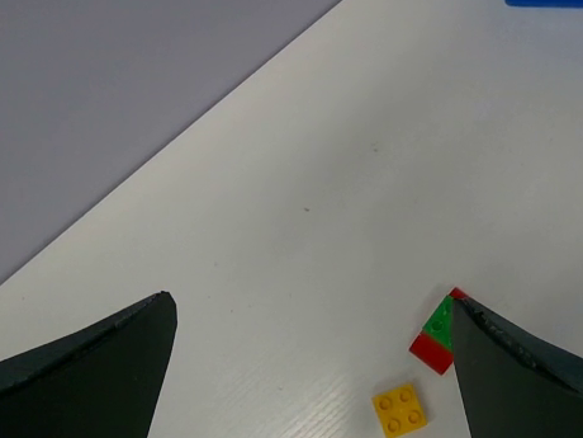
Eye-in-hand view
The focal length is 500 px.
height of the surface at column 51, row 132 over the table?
Relative to the table, the height of the surface at column 51, row 132 is 9.3 centimetres.
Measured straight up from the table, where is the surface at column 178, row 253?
The surface at column 178, row 253 is 0.0 centimetres above the table.
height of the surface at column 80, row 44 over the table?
The surface at column 80, row 44 is 13.6 centimetres above the table.
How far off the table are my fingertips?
The tool tip's height over the table is 25.5 centimetres.
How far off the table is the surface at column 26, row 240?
Measured up from the table, the surface at column 26, row 240 is at 1.9 centimetres.
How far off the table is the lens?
The camera is 40.1 centimetres above the table.
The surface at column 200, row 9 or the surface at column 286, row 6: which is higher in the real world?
Of the surface at column 200, row 9 and the surface at column 286, row 6, the surface at column 200, row 9 is higher.
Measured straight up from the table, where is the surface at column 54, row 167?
The surface at column 54, row 167 is 6.3 centimetres above the table.
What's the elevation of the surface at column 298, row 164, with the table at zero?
Measured up from the table, the surface at column 298, row 164 is at 0.0 centimetres.
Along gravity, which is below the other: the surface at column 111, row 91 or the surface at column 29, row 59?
The one that's lower is the surface at column 111, row 91.
